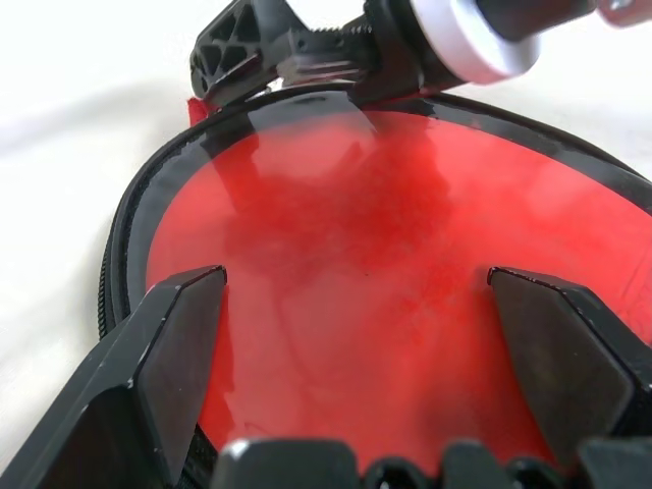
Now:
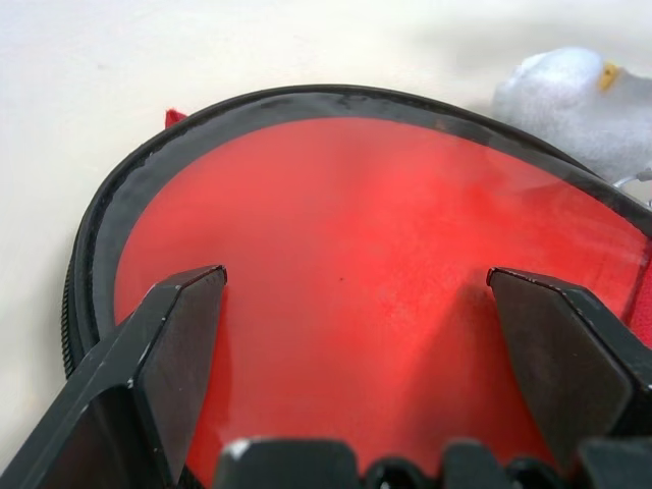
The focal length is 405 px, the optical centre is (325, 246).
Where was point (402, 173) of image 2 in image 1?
[432, 172]
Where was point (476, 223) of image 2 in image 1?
[505, 227]
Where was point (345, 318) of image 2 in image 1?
[364, 316]
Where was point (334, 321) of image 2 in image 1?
[352, 318]
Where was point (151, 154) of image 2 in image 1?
[187, 143]
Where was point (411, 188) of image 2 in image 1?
[439, 188]
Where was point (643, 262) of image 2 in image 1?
out of view
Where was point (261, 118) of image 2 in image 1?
[293, 110]
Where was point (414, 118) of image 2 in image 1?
[448, 115]
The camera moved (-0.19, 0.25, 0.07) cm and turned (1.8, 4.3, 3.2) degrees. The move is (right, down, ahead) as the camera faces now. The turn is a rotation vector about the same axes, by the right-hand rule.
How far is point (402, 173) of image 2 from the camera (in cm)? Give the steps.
Match in image 1: (432, 172)
Lens distortion: small
Corrected for the turn = (432, 172) rotated by (-1.8, -4.3, -3.2) degrees = (396, 181)
Shift in y = 181 - 173 = 8 px, too small to triangulate
Estimated depth ~ 14.1 cm
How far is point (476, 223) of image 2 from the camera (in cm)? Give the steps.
Match in image 1: (505, 227)
Lens distortion: small
Corrected for the turn = (505, 227) rotated by (-1.8, -4.3, -3.2) degrees = (469, 231)
Shift in y = 231 - 223 = 8 px, too small to triangulate
Estimated depth ~ 12.9 cm
